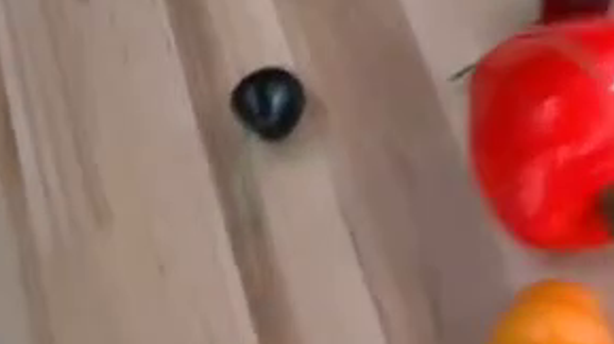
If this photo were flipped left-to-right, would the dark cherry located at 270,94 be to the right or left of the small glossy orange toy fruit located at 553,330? Right.
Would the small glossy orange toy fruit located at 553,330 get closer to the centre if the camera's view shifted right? Yes.
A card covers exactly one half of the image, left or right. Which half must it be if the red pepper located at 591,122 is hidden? Right.
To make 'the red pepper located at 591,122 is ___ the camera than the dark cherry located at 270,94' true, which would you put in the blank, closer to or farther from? Closer to.
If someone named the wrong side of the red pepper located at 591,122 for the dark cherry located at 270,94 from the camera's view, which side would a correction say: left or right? Left.
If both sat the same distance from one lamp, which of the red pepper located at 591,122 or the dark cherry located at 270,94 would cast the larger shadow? The red pepper.
